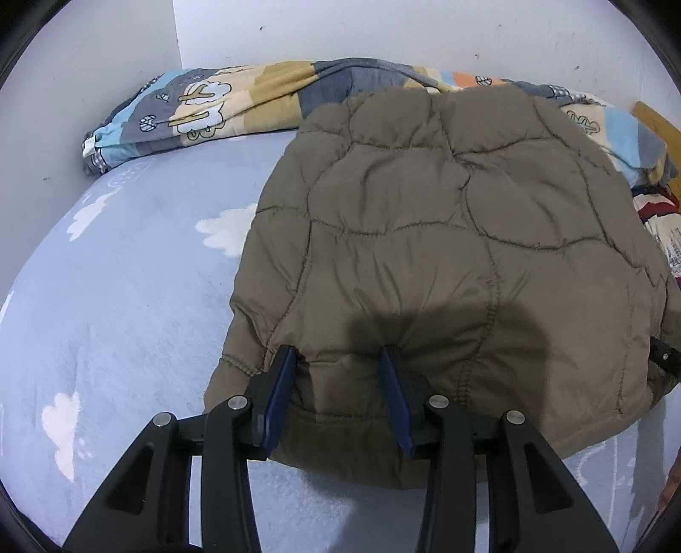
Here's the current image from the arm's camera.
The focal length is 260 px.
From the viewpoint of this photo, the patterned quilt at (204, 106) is 38.3 centimeters away.
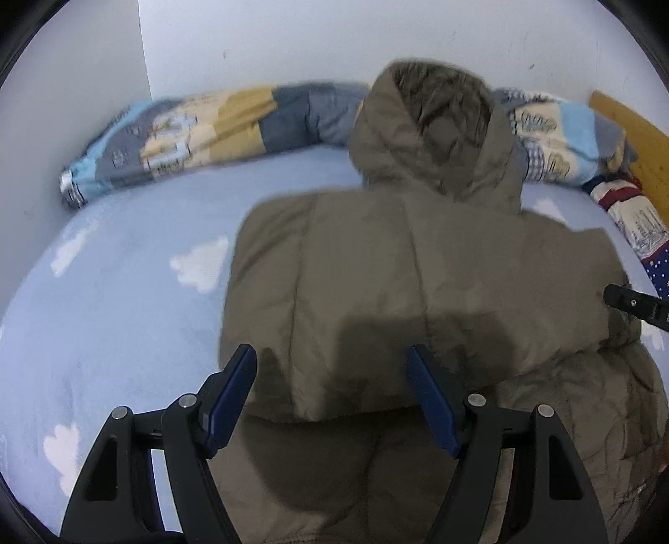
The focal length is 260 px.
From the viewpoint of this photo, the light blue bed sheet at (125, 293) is 23.9 centimeters away.
